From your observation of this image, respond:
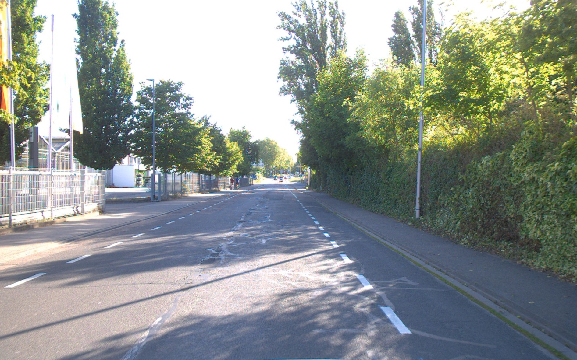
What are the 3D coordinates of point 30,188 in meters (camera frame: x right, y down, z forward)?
(-8.07, 0.25, 15.44)

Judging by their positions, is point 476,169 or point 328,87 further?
point 328,87

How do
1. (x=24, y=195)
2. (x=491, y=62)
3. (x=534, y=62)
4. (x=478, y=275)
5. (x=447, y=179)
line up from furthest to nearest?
(x=24, y=195), (x=447, y=179), (x=491, y=62), (x=534, y=62), (x=478, y=275)

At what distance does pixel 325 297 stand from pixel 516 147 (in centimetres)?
545

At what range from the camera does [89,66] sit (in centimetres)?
3017

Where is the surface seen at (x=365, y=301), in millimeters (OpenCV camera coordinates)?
(967, 1454, 6190)

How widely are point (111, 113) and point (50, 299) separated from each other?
1031 inches

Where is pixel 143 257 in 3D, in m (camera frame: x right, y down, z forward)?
(-2.75, 1.40, 9.36)

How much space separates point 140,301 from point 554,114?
7862mm

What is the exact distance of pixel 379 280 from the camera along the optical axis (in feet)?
24.3

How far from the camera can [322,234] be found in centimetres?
1328

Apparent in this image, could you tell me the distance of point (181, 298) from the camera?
20.8 ft

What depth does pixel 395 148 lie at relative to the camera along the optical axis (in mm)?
20575

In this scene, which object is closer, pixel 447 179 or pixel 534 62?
pixel 534 62

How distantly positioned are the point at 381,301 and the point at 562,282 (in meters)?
2.93

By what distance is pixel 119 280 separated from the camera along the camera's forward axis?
24.3 feet

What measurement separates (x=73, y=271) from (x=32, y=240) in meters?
4.72

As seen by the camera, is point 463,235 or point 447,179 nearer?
point 463,235

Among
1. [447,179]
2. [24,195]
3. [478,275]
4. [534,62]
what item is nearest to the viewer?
[478,275]

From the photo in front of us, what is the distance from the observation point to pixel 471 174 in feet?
37.9

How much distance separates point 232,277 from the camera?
7.62 metres

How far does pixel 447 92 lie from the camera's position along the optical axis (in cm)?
1126

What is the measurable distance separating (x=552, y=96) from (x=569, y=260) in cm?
398
